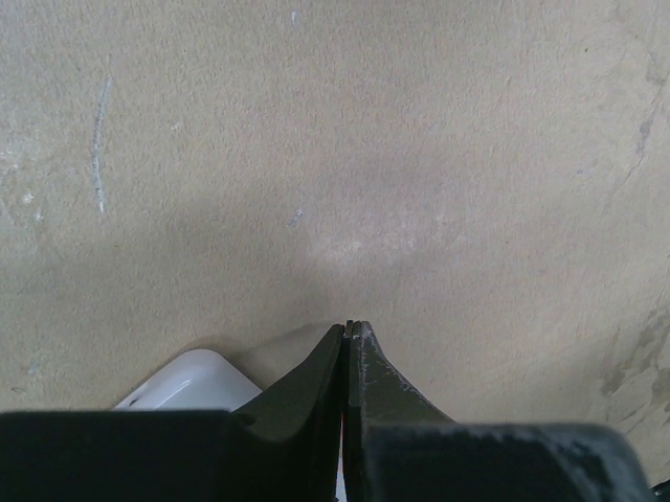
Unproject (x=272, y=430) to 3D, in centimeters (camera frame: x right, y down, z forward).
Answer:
(-0.9, 2.7, 6.7)

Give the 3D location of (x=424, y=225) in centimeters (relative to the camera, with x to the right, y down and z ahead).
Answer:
(3.3, -0.9, 16.3)

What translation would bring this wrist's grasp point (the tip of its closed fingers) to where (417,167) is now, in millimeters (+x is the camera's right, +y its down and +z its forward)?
(23, -55, 7)

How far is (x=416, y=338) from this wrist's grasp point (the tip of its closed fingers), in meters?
0.041

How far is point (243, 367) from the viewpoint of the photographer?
160 millimetres

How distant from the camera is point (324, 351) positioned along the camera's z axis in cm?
11.4

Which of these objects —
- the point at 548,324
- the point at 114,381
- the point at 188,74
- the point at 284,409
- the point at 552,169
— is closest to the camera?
the point at 284,409

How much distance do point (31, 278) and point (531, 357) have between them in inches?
7.57

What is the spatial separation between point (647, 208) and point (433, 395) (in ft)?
0.424

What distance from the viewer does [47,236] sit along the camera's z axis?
131 mm

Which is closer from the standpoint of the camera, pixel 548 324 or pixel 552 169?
pixel 552 169

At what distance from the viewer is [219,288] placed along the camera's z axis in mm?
149

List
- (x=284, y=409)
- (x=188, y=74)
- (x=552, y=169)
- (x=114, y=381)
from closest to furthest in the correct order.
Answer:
(x=284, y=409)
(x=188, y=74)
(x=114, y=381)
(x=552, y=169)

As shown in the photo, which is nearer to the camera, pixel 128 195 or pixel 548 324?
pixel 128 195

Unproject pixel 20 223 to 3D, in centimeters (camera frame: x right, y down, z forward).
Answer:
(-8.5, -0.7, 12.9)

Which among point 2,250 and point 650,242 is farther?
point 650,242

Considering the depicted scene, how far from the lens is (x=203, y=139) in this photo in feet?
0.440

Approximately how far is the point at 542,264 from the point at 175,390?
148 mm

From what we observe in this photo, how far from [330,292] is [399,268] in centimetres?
2.7

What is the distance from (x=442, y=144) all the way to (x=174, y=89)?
86 mm

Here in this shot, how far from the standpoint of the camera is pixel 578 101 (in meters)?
0.165

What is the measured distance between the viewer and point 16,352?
139 millimetres

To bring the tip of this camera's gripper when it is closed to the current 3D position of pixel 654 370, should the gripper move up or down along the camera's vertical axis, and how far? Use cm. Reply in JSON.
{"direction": "down", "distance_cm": 4.1}

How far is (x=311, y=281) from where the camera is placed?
157 mm

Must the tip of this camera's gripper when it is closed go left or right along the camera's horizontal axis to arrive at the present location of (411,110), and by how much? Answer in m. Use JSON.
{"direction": "right", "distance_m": 0.020}

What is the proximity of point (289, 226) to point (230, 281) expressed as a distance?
2.6 centimetres

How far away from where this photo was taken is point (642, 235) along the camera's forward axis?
196 mm
